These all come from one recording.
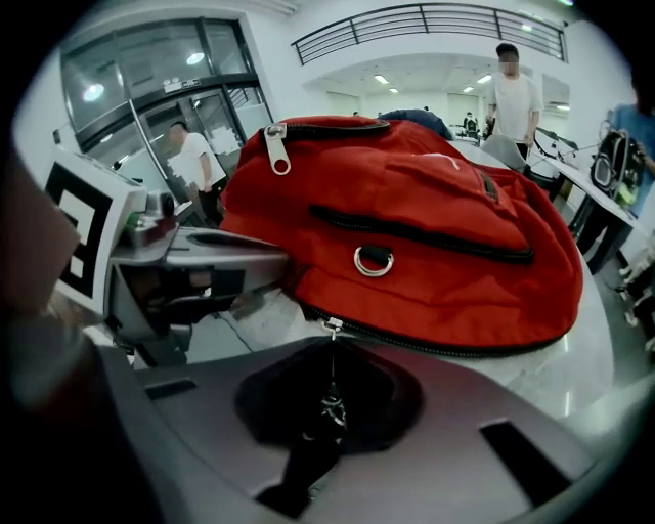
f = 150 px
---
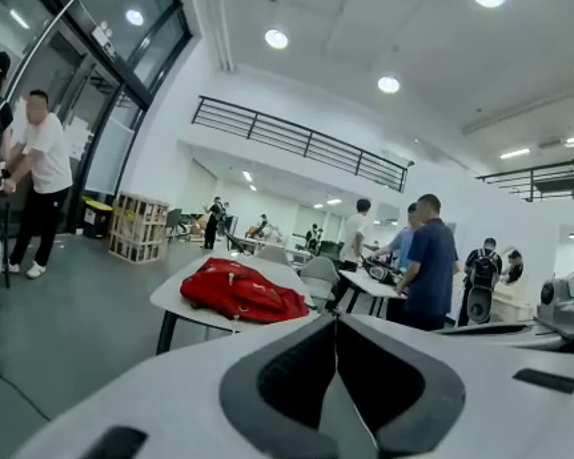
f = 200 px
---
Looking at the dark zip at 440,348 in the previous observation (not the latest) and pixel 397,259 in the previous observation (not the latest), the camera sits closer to the dark zip at 440,348 in the previous observation (not the latest).
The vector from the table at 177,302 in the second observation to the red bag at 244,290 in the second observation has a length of 23.4 cm.
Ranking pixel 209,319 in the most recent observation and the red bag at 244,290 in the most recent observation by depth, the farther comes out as the red bag at 244,290 in the most recent observation.
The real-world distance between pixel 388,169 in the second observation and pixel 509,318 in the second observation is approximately 438.1 cm.
